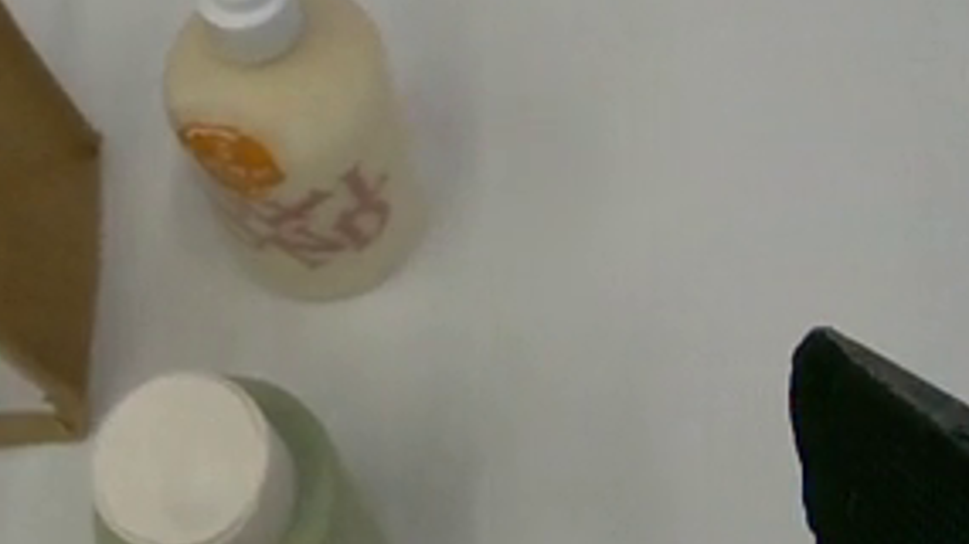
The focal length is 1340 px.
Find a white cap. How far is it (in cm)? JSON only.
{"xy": [192, 474], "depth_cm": 33.6}
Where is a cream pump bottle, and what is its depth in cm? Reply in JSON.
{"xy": [283, 107], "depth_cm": 42.6}
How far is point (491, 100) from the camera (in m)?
0.565
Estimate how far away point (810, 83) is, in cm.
54.9
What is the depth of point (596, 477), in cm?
47.7
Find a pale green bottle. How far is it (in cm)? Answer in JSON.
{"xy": [239, 532], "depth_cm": 33.2}
